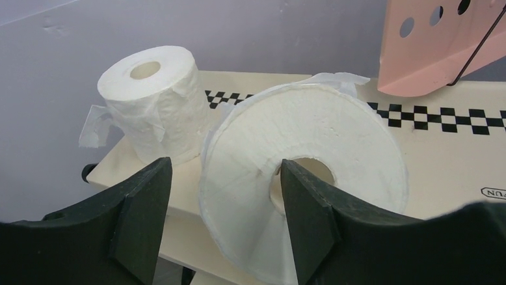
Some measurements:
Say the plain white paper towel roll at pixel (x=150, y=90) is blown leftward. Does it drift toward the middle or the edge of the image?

the edge

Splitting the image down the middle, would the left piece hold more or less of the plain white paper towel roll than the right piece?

more

